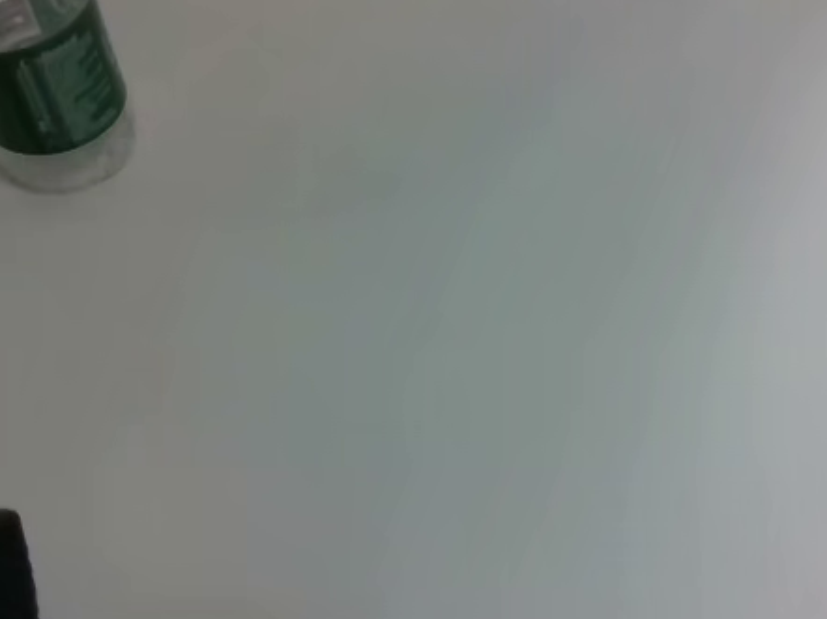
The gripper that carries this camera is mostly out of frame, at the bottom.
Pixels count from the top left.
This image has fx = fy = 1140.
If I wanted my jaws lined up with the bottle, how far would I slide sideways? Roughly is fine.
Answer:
Left 15cm
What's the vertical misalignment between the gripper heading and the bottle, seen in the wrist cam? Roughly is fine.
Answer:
Up 1cm
